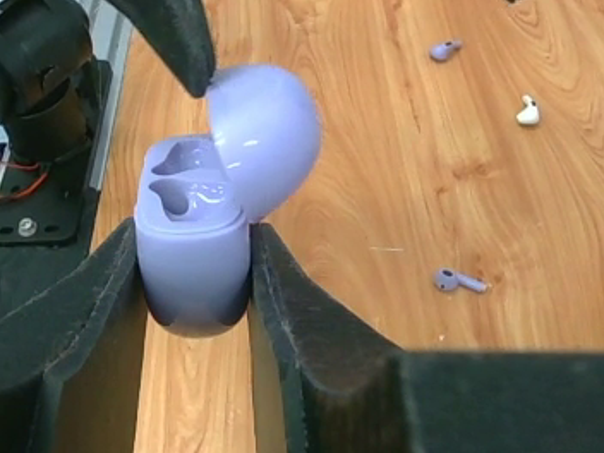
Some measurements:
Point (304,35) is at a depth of 61.1 cm.
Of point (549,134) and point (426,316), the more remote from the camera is point (549,134).
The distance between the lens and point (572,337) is 43.3 cm.
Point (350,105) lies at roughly 55.5 cm from the camera.
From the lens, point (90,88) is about 53.7 cm away.
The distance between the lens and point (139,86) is 57.9 cm.
